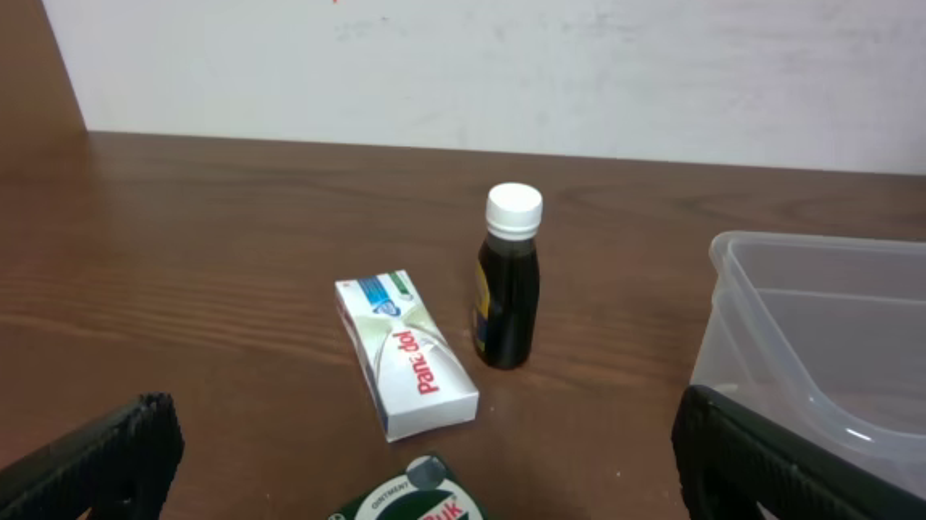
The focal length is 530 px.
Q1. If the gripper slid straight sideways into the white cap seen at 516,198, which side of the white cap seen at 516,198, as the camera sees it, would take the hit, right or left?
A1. Left.

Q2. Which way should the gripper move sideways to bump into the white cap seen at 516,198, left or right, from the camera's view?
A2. Right.

